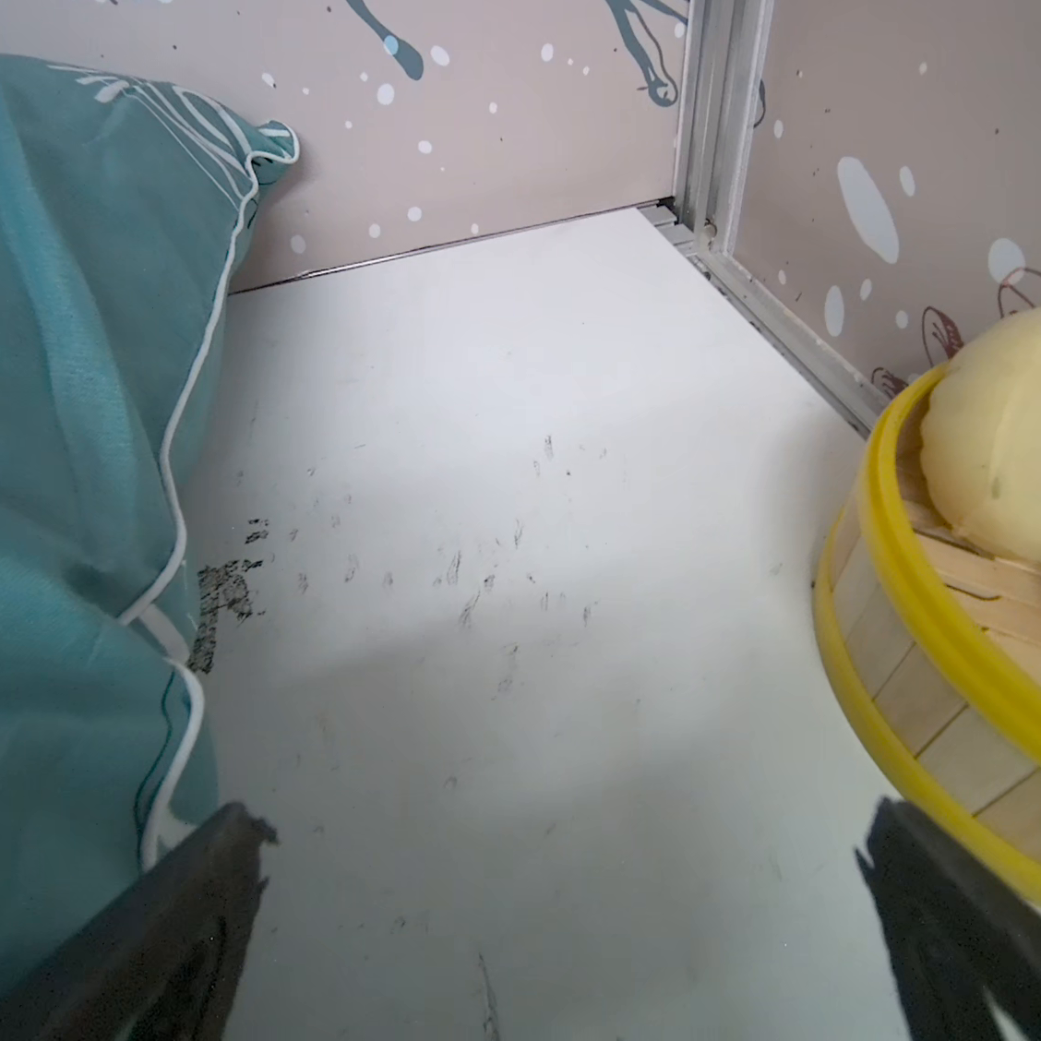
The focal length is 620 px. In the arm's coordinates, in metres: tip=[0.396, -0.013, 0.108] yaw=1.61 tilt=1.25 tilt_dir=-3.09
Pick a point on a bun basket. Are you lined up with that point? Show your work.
Bun basket: pixel (895, 663)
Going straight down, the gripper lands at: (572, 968)
Offset right in the picture ≈ 0.094 m
Offset up in the picture ≈ 0.062 m
Picture right, in the arm's axes = (cos(yaw), sin(yaw)) = (cos(1.61), sin(1.61)) = (-0.039, 0.999)
Picture up, in the arm's axes = (-sin(yaw), cos(yaw)) = (-0.999, -0.039)
Move = offset right × picture right + offset up × picture up = 0.094 × (-0.039, 0.999) + 0.062 × (-0.999, -0.039) = (-0.066, 0.091) m
New position = tip + move = (0.396, -0.013) + (-0.066, 0.091) = (0.330, 0.078) m
Distance to move = √((-0.066)² + 0.091²) = 0.112 m
Lined up (within 0.02 m)? 0.112 ≥ 0.02, so no
